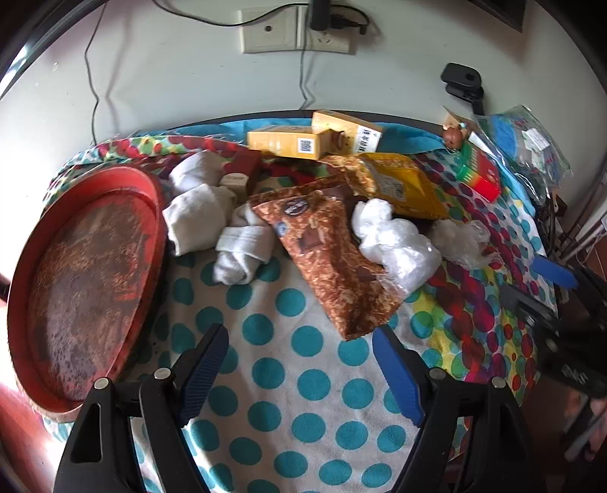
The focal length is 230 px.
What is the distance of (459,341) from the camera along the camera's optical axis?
0.17 metres

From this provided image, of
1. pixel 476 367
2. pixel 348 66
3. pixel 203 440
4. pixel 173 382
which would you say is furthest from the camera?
pixel 348 66

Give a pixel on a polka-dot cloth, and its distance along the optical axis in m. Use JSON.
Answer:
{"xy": [303, 383], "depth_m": 0.156}

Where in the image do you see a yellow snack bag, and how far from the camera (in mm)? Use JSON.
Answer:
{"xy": [401, 186], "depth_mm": 194}

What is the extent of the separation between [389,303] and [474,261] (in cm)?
13.3

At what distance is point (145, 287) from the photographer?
0.15 metres

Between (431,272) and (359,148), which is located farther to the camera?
(359,148)

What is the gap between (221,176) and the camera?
22.1cm

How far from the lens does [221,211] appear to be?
0.18 m

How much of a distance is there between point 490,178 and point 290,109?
13.97 inches

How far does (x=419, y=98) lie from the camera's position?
33.3 cm

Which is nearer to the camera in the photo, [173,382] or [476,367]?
[173,382]

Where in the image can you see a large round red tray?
[82,281]

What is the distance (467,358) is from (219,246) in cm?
23.8

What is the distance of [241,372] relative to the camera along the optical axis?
0.514ft

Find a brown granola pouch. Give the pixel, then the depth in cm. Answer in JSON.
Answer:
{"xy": [326, 261], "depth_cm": 14.8}

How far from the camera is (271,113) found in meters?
0.35

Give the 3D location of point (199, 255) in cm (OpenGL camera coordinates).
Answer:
(-9.5, 0.7, -20.6)

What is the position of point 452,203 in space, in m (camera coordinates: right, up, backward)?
(0.199, 0.076, -0.250)

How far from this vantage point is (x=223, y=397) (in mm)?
146

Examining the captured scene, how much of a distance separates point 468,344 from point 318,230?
0.17m
